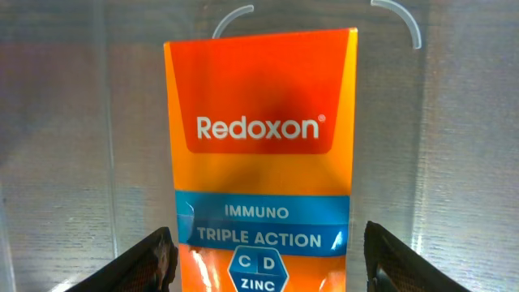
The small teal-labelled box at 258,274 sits 0.013 m from the gripper's fingertips.
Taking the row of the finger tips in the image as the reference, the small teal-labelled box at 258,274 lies below it.
